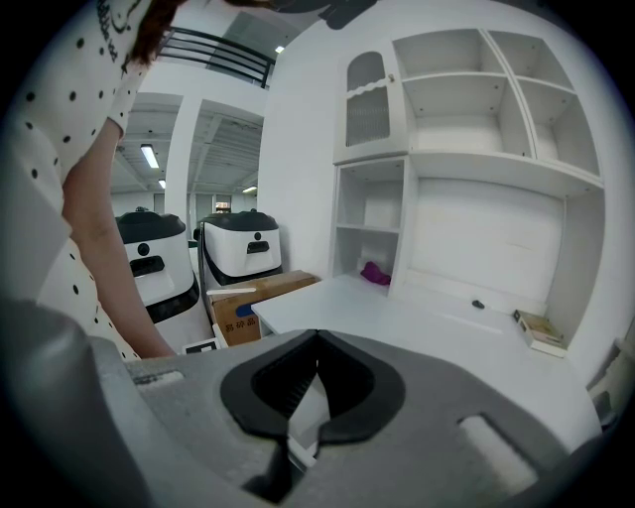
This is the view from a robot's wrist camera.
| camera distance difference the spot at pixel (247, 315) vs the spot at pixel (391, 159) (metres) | 0.255 |
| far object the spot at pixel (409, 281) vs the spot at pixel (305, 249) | spot at pixel (305, 249) |
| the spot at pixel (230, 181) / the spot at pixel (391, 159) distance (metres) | 5.415 |
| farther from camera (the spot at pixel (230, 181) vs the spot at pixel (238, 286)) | spot at pixel (230, 181) |
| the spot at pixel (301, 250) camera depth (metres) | 1.178 |
